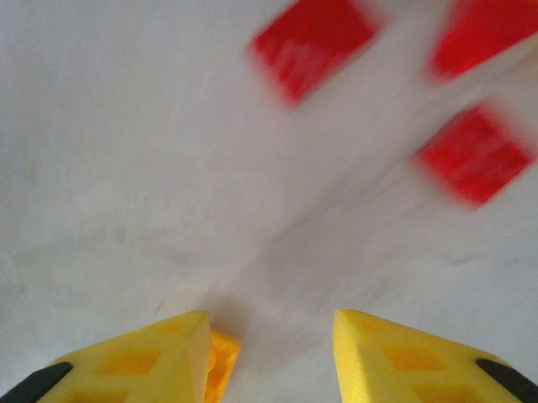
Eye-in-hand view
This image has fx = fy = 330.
Right now, the red lego located at (x=475, y=154) is 10.4 cm from the gripper tips.
